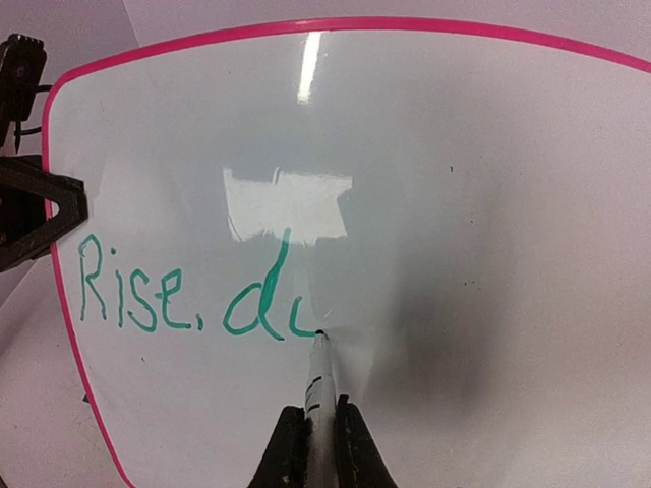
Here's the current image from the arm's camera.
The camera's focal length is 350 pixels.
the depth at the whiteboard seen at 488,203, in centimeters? Looks like 12.1 centimeters.
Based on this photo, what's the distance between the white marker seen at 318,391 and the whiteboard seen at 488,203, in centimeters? That's roughly 9.0 centimeters.
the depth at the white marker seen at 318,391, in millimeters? About 95 millimeters from the camera.
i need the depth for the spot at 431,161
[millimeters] Looks like 121 millimeters.
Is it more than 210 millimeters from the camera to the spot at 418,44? no
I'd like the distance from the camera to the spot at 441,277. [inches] 5.1 inches.
